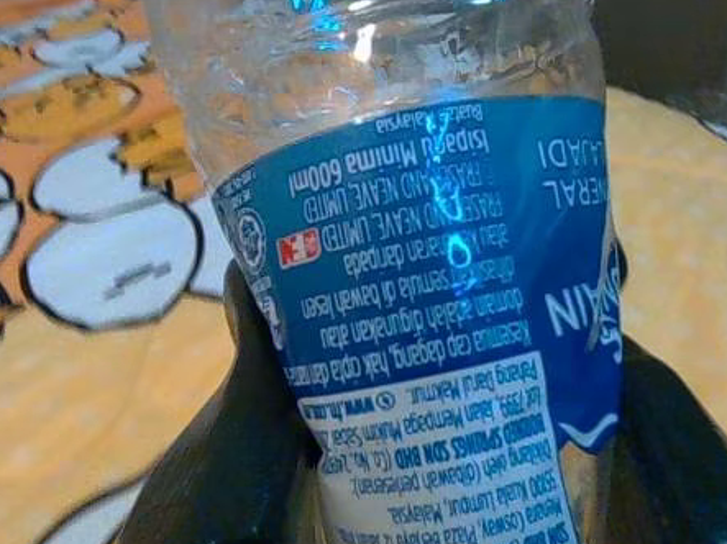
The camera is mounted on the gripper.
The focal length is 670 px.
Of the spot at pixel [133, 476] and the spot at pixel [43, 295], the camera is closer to the spot at pixel [133, 476].
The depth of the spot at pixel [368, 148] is 6.6cm.
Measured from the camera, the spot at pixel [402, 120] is 6.6cm away.
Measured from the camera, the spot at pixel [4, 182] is 53.9cm away.
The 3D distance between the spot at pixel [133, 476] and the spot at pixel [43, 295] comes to 16.8cm.
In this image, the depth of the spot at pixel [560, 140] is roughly 6.9cm.
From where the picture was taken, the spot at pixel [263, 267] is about 7.3cm away.
